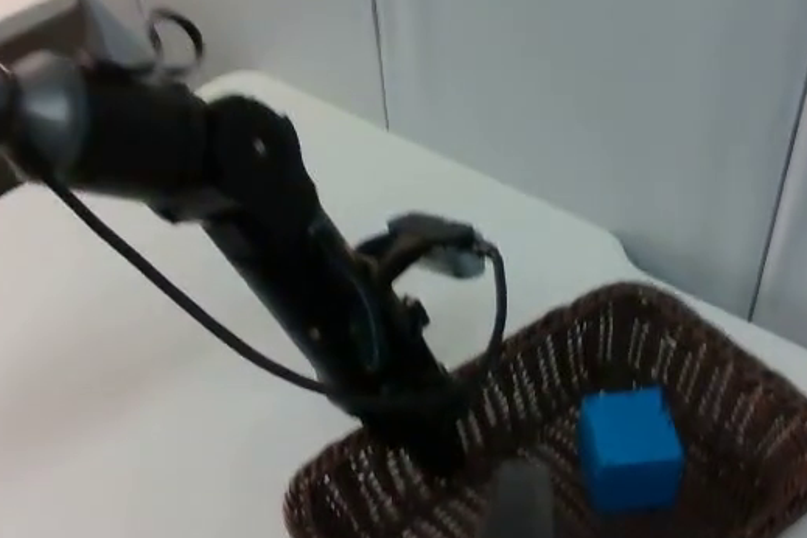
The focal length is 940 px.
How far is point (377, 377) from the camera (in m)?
0.510
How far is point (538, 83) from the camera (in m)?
0.781
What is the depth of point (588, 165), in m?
0.799
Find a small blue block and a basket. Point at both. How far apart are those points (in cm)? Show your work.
Small blue block: pixel (628, 442), depth ≈ 58.1 cm
Basket: pixel (384, 532), depth ≈ 58.0 cm
Difference in the image plane ≈ 15.9 cm
Depth difference = 58.1 - 58.0 = 0.1 cm
Straight-line distance = √(difference in the image plane² + depth difference²) = √(15.9² + 0.1²) = 15.9 cm
